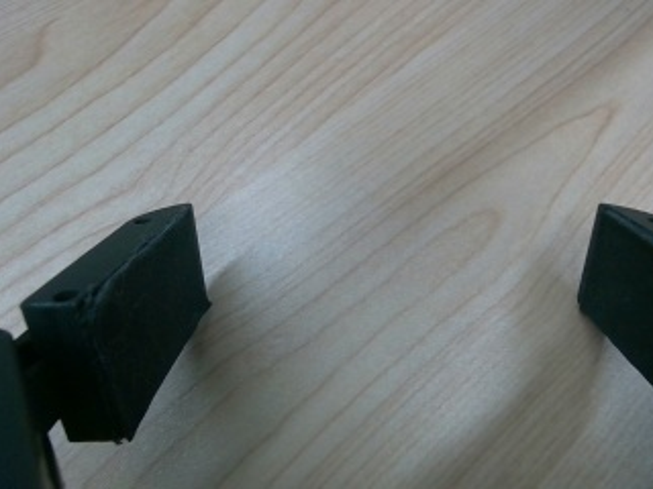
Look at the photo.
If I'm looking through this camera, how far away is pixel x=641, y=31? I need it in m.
0.125 meters.
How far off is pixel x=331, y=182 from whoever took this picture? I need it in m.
0.113 meters.
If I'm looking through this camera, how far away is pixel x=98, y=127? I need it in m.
0.124 meters.
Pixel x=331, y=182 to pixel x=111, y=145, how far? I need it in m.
0.059 meters.
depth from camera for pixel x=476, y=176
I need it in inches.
4.4 inches.
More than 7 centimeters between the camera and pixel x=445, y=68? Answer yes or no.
Yes.
